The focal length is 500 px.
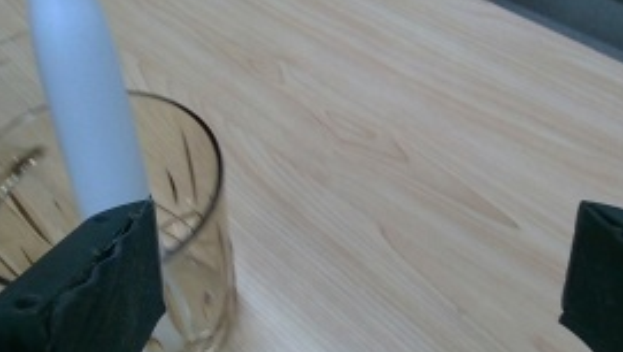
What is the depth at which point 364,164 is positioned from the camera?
0.287 meters

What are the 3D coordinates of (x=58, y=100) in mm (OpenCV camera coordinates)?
(-74, -22, 147)

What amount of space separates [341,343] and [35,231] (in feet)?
0.436

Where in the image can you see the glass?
[194,284]

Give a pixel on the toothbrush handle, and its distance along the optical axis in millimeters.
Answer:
(81, 79), 145 millimeters

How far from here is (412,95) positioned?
0.324m

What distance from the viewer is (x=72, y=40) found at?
141 mm

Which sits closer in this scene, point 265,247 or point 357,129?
point 265,247

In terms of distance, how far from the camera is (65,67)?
14.3 centimetres

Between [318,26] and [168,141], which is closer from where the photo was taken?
[168,141]

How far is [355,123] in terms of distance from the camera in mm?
306

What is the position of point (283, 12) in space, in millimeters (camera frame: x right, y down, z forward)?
(-20, -120, 374)

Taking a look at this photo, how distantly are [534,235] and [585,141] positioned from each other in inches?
3.38

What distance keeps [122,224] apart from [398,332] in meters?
0.173

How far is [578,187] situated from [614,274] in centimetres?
23.2

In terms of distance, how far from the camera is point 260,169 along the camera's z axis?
28.2 centimetres

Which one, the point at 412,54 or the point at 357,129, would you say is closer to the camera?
the point at 357,129

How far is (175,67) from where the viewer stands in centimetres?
33.0

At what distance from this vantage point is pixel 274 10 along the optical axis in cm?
37.6
